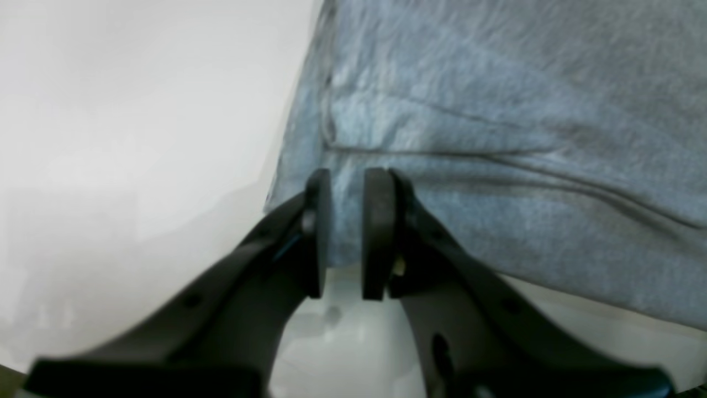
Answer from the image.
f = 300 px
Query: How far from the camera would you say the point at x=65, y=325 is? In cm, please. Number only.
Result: 15.2
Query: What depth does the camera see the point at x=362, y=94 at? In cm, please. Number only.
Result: 15.3
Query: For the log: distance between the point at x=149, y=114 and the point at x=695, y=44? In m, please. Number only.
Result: 0.387
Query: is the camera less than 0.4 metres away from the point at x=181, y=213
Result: Yes.
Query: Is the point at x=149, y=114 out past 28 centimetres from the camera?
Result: No.
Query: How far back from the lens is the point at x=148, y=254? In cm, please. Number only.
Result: 15.8
